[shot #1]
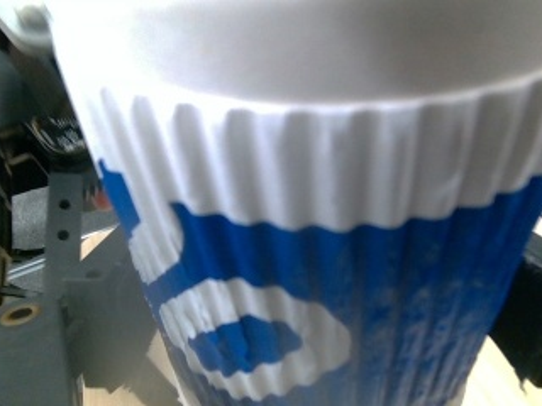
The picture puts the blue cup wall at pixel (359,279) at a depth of 0.05 m.
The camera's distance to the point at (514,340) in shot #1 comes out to 0.08 m.
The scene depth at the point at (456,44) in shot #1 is 0.04 m.
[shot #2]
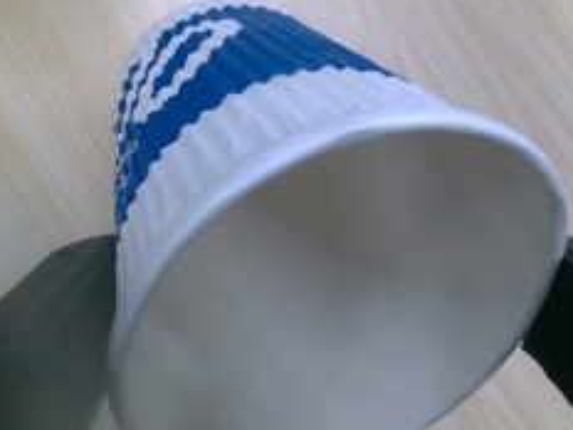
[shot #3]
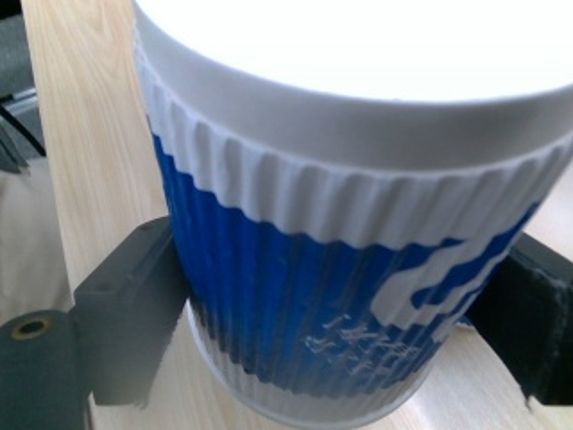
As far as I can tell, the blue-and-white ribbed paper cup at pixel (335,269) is 0.05 m from the camera.
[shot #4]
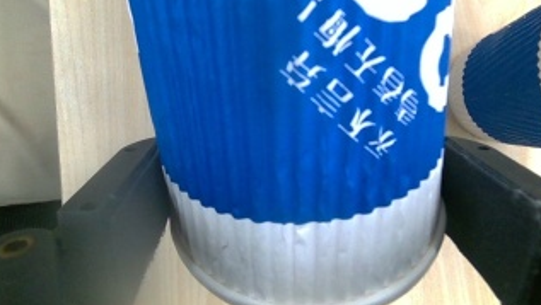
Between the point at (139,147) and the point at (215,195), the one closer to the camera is the point at (215,195).
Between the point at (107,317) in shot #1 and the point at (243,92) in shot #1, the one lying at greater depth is the point at (107,317) in shot #1.
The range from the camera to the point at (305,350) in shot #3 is 0.07 m.
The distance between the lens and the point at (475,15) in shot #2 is 0.19 m.
